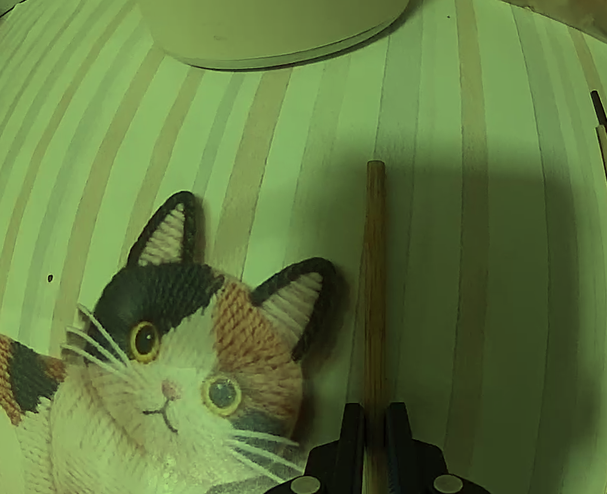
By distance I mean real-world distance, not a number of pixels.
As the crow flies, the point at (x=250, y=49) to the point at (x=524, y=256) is 16.0 centimetres.
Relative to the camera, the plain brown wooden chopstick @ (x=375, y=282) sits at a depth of 13.4 centimetres.
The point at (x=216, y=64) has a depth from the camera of 17.6 centimetres.
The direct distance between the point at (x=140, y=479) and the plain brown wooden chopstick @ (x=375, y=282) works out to 12.9 centimetres.
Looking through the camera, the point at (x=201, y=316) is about 13.9 centimetres away.
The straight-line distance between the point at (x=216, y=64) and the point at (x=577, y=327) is 21.7 centimetres.
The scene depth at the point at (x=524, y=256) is 13.2 centimetres.
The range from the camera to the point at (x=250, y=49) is 16.3 centimetres.
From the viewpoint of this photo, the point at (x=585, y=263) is 12.8 centimetres away.
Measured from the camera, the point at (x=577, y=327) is 12.0 centimetres away.
